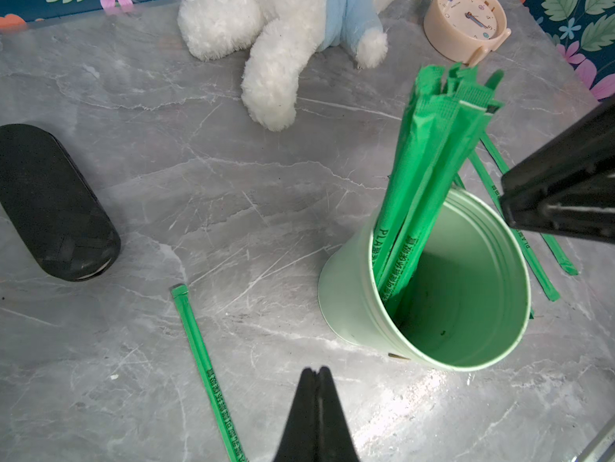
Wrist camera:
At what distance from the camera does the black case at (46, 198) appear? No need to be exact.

The scene depth at the black case at (46, 198) is 25cm.

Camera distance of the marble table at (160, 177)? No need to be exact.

The z-distance from the camera to the marble table at (160, 177) is 30cm.

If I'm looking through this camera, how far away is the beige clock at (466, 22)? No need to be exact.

Seen from the camera, the beige clock at (466, 22) lies at a depth of 41cm.

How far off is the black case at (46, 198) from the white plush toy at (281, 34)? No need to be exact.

The white plush toy at (281, 34) and the black case at (46, 198) are 27cm apart.

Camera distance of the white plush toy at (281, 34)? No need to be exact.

The distance between the lens and the white plush toy at (281, 34) is 29cm.

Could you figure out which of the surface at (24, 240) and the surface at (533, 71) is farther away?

Looking at the surface at (24, 240) and the surface at (533, 71), the one further back is the surface at (533, 71).

